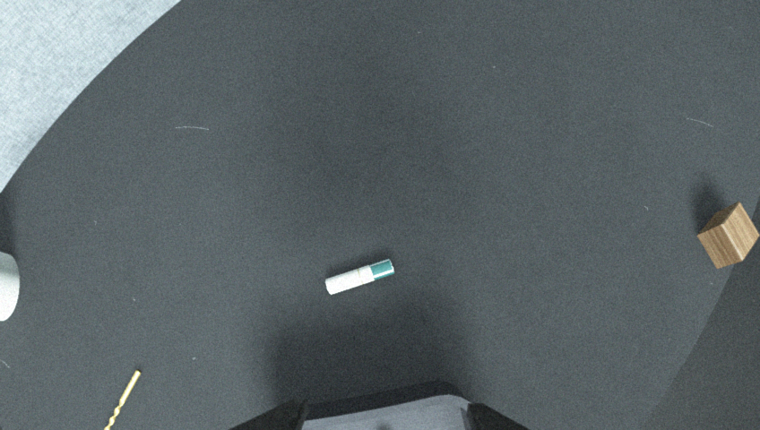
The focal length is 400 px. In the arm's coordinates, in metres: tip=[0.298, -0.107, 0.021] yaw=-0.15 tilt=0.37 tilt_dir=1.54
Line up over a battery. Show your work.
Battery: pixel (359, 276)
Going straight down, the gripper lands at: (395, 380)
Offset right in the image: about -0.024 m
Offset up in the image: about 0.066 m
Image right, in the arm's axes = (cos(yaw), sin(yaw)) = (cos(-0.15), sin(-0.15)) = (0.989, -0.149)
Image up, in the arm's axes = (-sin(yaw), cos(yaw)) = (0.149, 0.989)
Move = offset right * image right + offset up * image up = -0.024 * (0.989, -0.149) + 0.066 * (0.149, 0.989) = (-0.014, 0.069) m
Target = tip + move = (0.298, -0.107) + (-0.014, 0.069) = (0.284, -0.038) m
Distance to move = sqrt((-0.014)^2 + 0.069^2) = 0.070 m
Already lined up (within 0.02 m)? 0.070 >= 0.02, so no
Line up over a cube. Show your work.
Cube: pixel (729, 236)
Going straight down, the gripper lands at: (395, 380)
Offset right in the image: about 0.248 m
Offset up in the image: about 0.085 m
Image right, in the arm's axes = (cos(yaw), sin(yaw)) = (cos(-0.15), sin(-0.15)) = (0.989, -0.149)
Image up, in the arm's axes = (-sin(yaw), cos(yaw)) = (0.149, 0.989)
Move = offset right * image right + offset up * image up = 0.248 * (0.989, -0.149) + 0.085 * (0.149, 0.989) = (0.258, 0.047) m
Target = tip + move = (0.298, -0.107) + (0.258, 0.047) = (0.556, -0.060) m
Distance to move = sqrt(0.258^2 + 0.047^2) = 0.262 m
Already lined up (within 0.02 m)? 0.262 >= 0.02, so no
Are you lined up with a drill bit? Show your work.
Drill bit: pixel (124, 397)
Going straight down, the gripper lands at: (395, 380)
Offset right in the image: about -0.207 m
Offset up in the image: about -0.038 m
Image right, in the arm's axes = (cos(yaw), sin(yaw)) = (cos(-0.15), sin(-0.15)) = (0.989, -0.149)
Image up, in the arm's axes = (-sin(yaw), cos(yaw)) = (0.149, 0.989)
Move = offset right * image right + offset up * image up = -0.207 * (0.989, -0.149) + (-0.038) * (0.149, 0.989) = (-0.210, -0.007) m
Target = tip + move = (0.298, -0.107) + (-0.210, -0.007) = (0.088, -0.114) m
Distance to move = sqrt((-0.210)^2 + (-0.007)^2) = 0.210 m
Lined up (within 0.02 m)? 0.210 >= 0.02, so no
